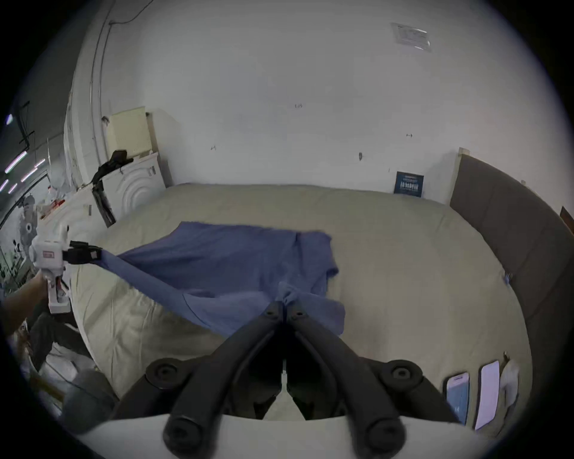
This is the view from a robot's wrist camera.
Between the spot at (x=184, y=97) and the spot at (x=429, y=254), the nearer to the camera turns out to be the spot at (x=429, y=254).
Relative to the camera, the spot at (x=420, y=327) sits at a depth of 23.2 cm.
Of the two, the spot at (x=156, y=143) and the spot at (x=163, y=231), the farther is the spot at (x=156, y=143).
